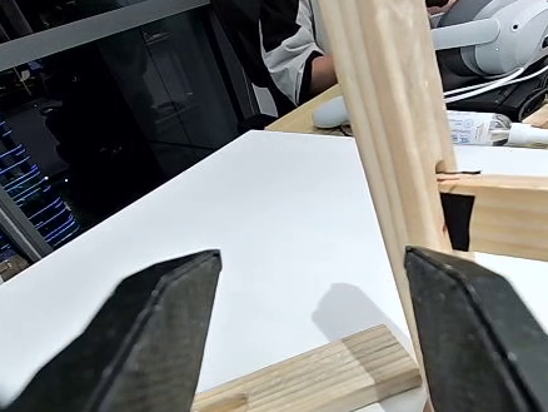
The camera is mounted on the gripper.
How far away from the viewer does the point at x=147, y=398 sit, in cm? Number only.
6.4
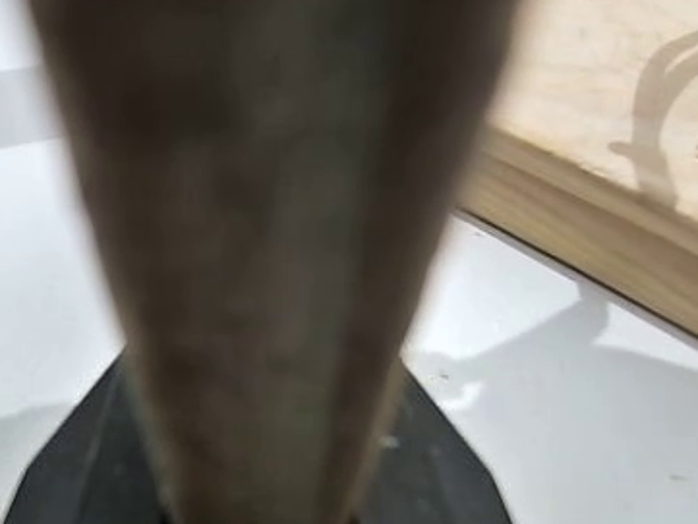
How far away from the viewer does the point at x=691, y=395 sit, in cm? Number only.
13.1
